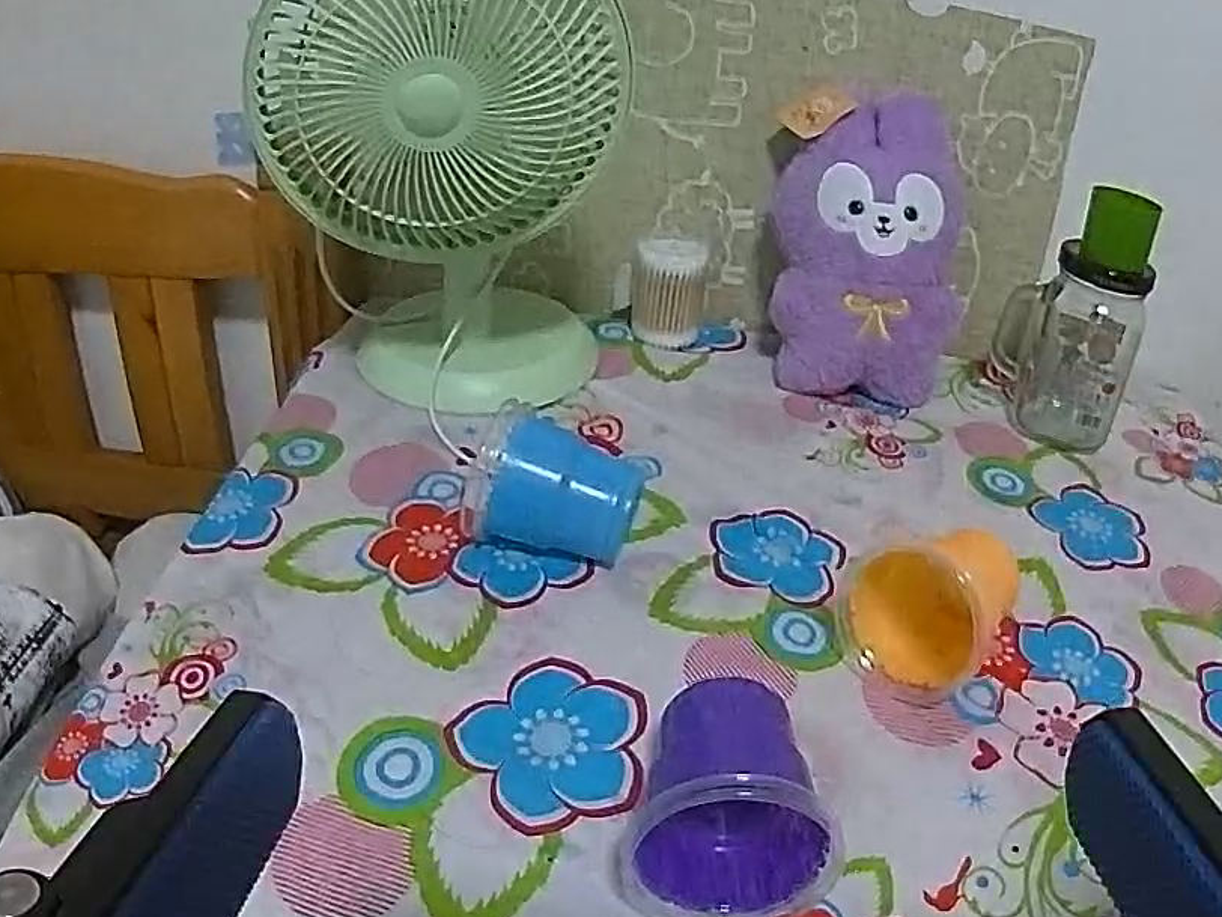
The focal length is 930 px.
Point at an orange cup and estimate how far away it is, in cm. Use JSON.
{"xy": [927, 607], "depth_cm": 44.1}
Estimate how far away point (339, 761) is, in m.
0.354
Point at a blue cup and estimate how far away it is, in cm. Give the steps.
Pixel: (556, 487)
Edges: (489, 469), (635, 516)
Apparent size = √((635 - 489)² + (516 - 469)²) = 153 px
Real size ≈ 7.6 cm
Depth = focal length · real size / apparent size = 930 · 7.6 / 153 = 46.2 cm
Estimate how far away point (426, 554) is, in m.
0.476
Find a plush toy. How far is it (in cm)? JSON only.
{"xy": [864, 250], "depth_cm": 62.2}
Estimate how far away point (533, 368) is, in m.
0.625
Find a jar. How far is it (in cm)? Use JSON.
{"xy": [1082, 333], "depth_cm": 59.7}
